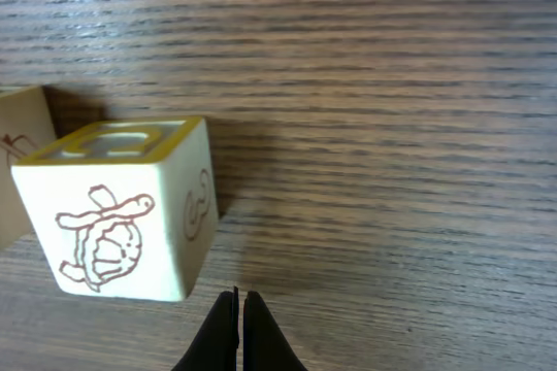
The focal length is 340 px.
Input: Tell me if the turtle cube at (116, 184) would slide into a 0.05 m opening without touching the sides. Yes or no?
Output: Yes
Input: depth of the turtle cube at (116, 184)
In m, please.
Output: 0.057
